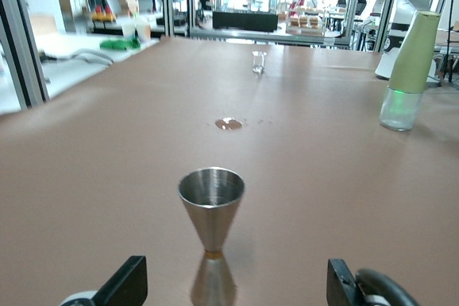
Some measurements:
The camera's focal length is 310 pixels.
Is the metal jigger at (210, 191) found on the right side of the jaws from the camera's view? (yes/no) No
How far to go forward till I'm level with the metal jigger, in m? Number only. 0.076
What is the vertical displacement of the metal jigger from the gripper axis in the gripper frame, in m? up by 0.029
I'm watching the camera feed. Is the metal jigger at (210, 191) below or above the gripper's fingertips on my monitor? Above
